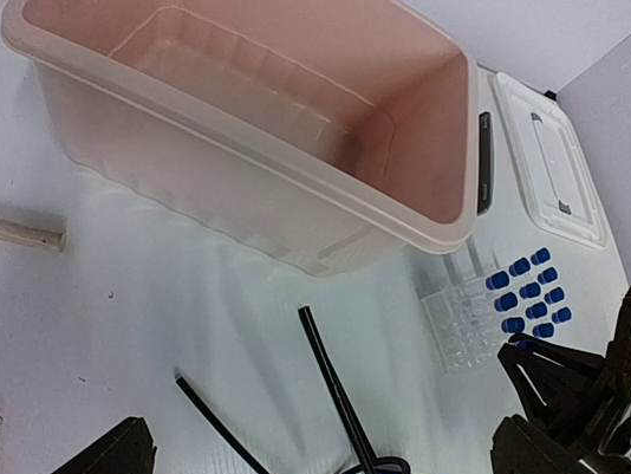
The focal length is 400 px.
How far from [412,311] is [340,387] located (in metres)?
0.104

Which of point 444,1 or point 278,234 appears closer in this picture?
point 278,234

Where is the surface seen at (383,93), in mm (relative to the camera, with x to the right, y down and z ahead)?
(63, -134, 358)

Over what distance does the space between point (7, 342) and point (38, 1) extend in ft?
0.698

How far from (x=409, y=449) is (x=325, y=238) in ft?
0.639

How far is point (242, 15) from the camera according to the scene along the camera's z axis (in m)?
0.322

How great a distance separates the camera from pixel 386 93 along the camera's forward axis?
1.168ft

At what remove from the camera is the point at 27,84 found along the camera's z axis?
0.281 metres

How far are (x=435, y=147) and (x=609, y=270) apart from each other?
493mm

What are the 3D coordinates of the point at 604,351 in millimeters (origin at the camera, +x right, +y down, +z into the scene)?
(413, 164, 457)

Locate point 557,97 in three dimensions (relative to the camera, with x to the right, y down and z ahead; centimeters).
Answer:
(52.8, -30.7, 73.6)

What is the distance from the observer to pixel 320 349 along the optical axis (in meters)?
0.296

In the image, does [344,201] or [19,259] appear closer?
[344,201]

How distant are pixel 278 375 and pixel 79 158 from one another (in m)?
0.222

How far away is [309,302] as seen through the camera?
314mm

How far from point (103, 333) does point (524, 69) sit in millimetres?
790

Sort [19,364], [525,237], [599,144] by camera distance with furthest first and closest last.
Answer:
[599,144], [525,237], [19,364]

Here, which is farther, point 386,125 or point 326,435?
point 386,125

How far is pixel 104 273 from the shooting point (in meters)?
0.258

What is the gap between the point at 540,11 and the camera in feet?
1.700

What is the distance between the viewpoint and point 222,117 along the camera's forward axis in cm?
17.2

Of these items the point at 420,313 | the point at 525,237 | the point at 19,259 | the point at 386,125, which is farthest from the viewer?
the point at 525,237

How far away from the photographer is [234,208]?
0.257 meters
